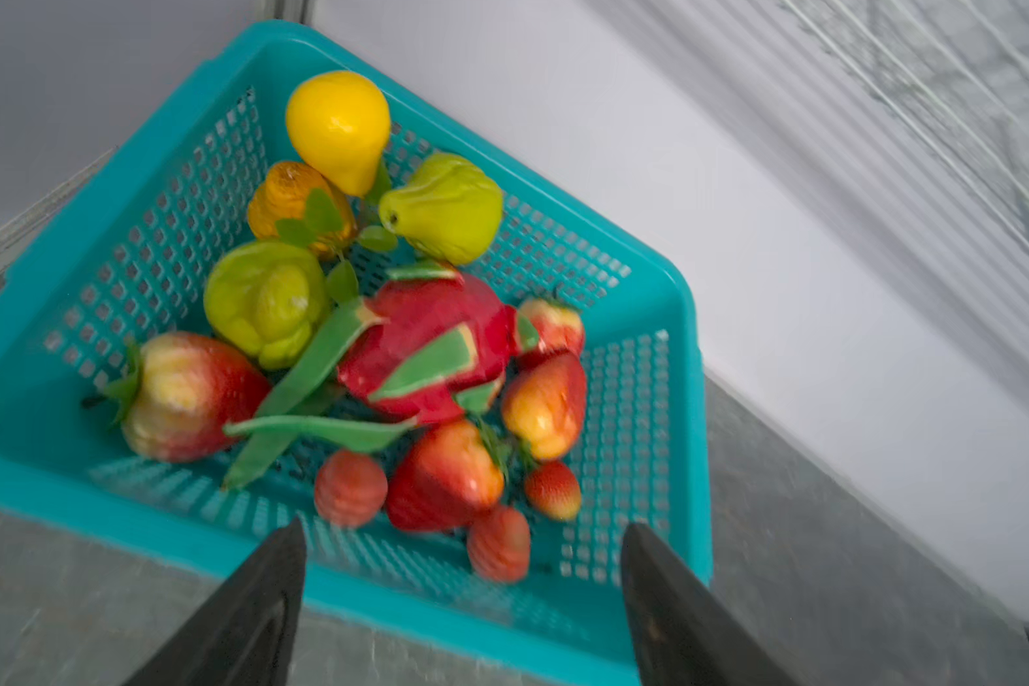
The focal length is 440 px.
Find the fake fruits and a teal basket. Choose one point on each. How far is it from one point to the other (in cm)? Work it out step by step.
Fake fruits: at (292, 296), depth ≈ 23.5 cm
Teal basket: at (692, 392), depth ≈ 29.9 cm
Offset in the image plane ≈ 25.6 cm
Depth offset = 29.9 − 23.5 = 6.4 cm
Total distance = √(offset in the image plane² + depth offset²) = √(25.6² + 6.4²) = 26.4 cm
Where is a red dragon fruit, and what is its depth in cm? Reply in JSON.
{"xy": [428, 352], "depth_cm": 23.4}
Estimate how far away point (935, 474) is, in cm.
48.9
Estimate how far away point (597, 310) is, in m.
0.376
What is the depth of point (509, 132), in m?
0.414
